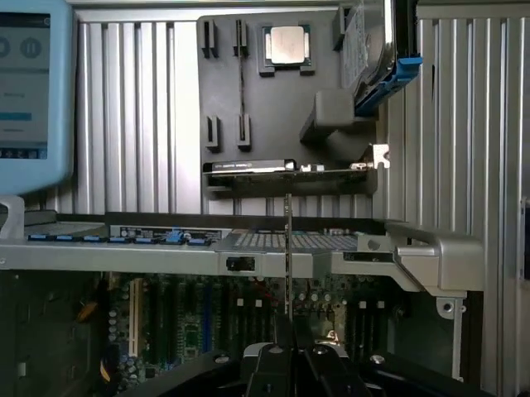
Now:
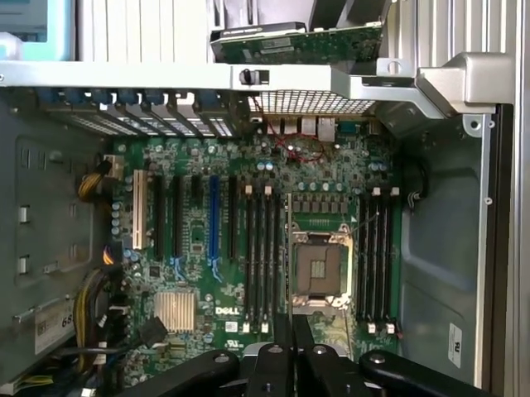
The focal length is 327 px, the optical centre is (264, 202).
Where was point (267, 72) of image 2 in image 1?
[252, 258]
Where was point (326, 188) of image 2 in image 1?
[315, 298]
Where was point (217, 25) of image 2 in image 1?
[210, 138]
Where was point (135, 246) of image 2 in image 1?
[131, 354]
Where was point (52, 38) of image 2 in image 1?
[52, 155]
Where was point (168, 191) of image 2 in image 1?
[163, 297]
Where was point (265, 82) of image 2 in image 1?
[251, 267]
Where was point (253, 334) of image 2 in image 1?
out of view
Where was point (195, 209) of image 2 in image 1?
[189, 315]
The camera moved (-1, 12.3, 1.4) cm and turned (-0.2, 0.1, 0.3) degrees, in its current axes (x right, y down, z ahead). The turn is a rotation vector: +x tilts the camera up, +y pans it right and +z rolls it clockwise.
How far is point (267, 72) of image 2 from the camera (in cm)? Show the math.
Same point in image 1: (252, 258)
Lens distortion: small
Corrected for the turn = (252, 258) rotated by (0.2, -0.1, -0.3) degrees = (252, 257)
Disparity in y = 257 - 72 = 185 px
Pixels from centre = 257 - 202 = 55 px
Depth = (focal length × move down - pixels from centre × move ahead) / disparity = (327 × 12.3 - 55 × 1.4) / 185 = (4022.1 - 77) / 185 = 3945.1 / 185 = 21.3 cm
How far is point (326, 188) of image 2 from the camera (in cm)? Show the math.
Same point in image 1: (315, 298)
Lens distortion: small
Corrected for the turn = (315, 298) rotated by (0.2, -0.1, -0.3) degrees = (315, 296)
Disparity in y = 296 - 188 = 108 px
Pixels from centre = 296 - 202 = 94 px
Depth = (focal length × move down - pixels from centre × move ahead) / disparity = (327 × 12.3 - 94 × 1.4) / 108 = (4022.1 - 131.6) / 108 = 3890.5 / 108 = 36.0 cm
